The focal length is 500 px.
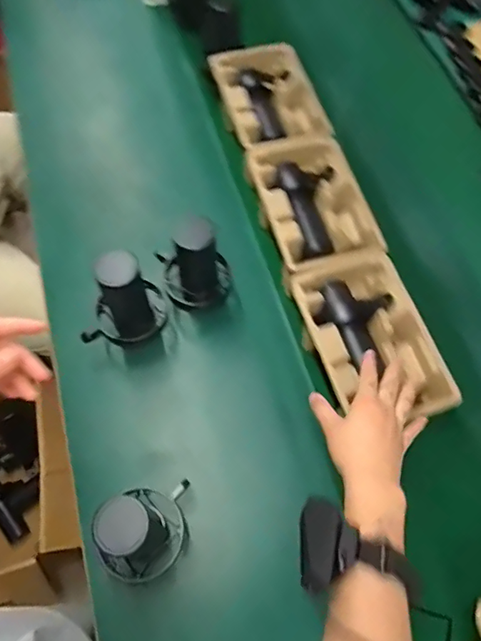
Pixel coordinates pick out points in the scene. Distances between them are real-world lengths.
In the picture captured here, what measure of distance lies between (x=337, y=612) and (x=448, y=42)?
1.054 metres

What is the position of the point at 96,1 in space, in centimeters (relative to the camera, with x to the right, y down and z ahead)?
(-30.7, -68.1, 105.9)

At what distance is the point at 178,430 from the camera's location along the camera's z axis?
0.699 metres

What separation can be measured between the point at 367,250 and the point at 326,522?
0.406 meters

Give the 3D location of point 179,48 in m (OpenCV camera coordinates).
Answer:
(-0.126, -0.564, 1.029)

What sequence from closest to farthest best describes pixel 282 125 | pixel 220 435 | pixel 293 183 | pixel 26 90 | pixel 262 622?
pixel 262 622 → pixel 220 435 → pixel 293 183 → pixel 282 125 → pixel 26 90

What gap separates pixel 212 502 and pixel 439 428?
449mm

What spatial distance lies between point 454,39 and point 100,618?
1175 mm

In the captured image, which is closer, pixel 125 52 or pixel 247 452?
pixel 247 452

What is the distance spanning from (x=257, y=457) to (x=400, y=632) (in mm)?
310

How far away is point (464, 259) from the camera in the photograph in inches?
35.11

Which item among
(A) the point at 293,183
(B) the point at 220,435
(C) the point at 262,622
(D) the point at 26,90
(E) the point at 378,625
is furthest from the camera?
(D) the point at 26,90

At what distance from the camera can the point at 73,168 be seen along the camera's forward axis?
92.2 centimetres

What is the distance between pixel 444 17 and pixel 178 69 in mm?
563

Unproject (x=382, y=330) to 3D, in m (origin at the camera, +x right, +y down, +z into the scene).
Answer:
(0.189, 0.014, 0.661)

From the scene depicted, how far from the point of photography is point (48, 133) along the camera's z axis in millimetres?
933

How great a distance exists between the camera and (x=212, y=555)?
618 mm

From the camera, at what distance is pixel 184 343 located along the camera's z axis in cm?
74.2

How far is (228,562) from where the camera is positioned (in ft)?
2.014

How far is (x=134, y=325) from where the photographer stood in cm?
67.6

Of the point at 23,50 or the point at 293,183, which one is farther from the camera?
the point at 23,50

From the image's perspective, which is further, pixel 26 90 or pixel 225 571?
pixel 26 90

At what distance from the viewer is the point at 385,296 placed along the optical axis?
67.8cm
